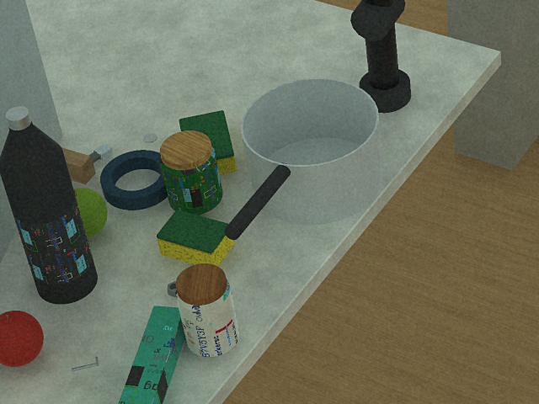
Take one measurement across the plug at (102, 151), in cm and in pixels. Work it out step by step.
Physical span ≈ 3.3 cm
Edge pixels: (92, 158), (110, 147)
Apparent span = √((110 - 92)² + (158 - 147)²) = 21 px
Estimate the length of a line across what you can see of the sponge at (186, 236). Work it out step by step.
Physical span ≈ 10.4 cm
Edge pixels: (160, 229), (230, 249)
Apparent span = √((230 - 160)² + (249 - 229)²) = 73 px
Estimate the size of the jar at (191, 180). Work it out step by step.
Physical span ≈ 12.3 cm
Edge pixels: (182, 131), (198, 213)
Apparent span = √((198 - 182)² + (213 - 131)²) = 84 px
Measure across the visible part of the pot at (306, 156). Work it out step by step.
Physical span ≈ 19.4 cm
Edge pixels: (246, 160), (381, 152)
Apparent span = √((381 - 246)² + (160 - 152)²) = 135 px
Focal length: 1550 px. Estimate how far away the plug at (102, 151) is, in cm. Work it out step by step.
Distance = focal length × physical span / apparent span = 1550 × 3.3 / 21 = 243.6 cm
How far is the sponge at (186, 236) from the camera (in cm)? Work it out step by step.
Distance = focal length × physical span / apparent span = 1550 × 10.4 / 73 = 220.8 cm
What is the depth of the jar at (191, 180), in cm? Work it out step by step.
Distance = focal length × physical span / apparent span = 1550 × 12.3 / 84 = 227.0 cm
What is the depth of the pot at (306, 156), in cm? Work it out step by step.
Distance = focal length × physical span / apparent span = 1550 × 19.4 / 135 = 222.7 cm
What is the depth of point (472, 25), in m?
3.436
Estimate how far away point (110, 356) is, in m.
2.092
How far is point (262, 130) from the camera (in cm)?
231.5
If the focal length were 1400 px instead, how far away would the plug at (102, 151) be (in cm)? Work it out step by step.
Distance = focal length × physical span / apparent span = 1400 × 3.3 / 21 = 220.0 cm
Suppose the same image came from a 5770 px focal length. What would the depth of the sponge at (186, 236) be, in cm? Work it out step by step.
Distance = focal length × physical span / apparent span = 5770 × 10.4 / 73 = 822.0 cm
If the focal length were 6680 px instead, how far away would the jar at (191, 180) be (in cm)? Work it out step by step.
Distance = focal length × physical span / apparent span = 6680 × 12.3 / 84 = 978.1 cm
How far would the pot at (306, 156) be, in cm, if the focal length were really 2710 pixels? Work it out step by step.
Distance = focal length × physical span / apparent span = 2710 × 19.4 / 135 = 389.4 cm
